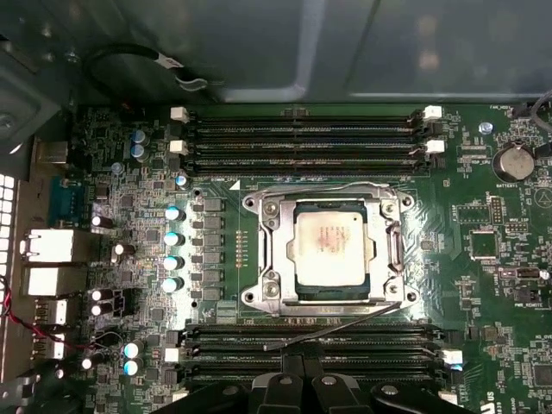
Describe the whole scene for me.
A green motherboard sits inside a grey metal case, with a processor in a metal socket near the middle. Banks of dark memory slots lie above and below the socket, and connectors line the left edge. Part of a dark gripper is visible at the bottom.
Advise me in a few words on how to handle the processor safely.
Hold it by its edges only.
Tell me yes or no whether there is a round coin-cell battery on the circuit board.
Yes, there is a round coin-cell battery near the right side of the board.
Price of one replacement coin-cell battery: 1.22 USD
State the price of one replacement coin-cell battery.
One replacement coin-cell battery costs 1.22 USD.
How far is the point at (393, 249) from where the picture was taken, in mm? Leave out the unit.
196
